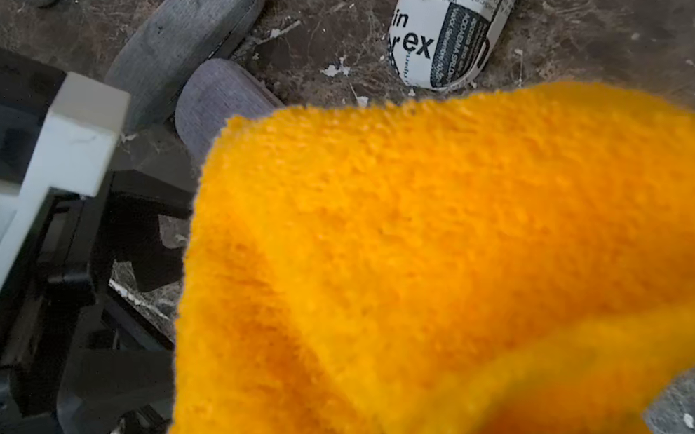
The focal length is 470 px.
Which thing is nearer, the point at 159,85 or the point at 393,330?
the point at 393,330

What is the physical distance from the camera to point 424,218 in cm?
7.3

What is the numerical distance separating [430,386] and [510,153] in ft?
0.117

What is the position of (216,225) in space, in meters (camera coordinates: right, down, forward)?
(-0.024, 0.001, 0.101)

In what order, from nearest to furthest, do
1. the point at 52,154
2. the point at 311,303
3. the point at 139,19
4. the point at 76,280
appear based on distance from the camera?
1. the point at 311,303
2. the point at 52,154
3. the point at 76,280
4. the point at 139,19

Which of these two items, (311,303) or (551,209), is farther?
(311,303)

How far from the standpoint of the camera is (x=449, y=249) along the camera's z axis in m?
0.071

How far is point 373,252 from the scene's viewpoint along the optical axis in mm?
79

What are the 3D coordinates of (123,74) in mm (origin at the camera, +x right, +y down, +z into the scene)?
(-165, -104, 396)

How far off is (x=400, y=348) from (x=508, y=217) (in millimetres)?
26

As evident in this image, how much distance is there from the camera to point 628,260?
0.205ft

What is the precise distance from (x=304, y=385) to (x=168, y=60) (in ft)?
1.090

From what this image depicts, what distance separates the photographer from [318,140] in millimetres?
85

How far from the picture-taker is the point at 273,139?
0.090 meters

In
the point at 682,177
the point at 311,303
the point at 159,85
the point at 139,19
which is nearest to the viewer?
the point at 682,177

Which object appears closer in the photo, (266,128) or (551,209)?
(551,209)

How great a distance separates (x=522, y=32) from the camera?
0.244 m

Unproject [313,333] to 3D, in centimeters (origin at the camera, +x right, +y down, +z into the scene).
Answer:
(-0.5, 1.9, 8.9)

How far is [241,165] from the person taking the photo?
9.5 cm

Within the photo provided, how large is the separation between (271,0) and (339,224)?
12.83 inches

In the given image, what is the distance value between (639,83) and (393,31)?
135mm

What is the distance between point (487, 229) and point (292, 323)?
0.042m

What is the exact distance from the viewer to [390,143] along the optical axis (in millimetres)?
76
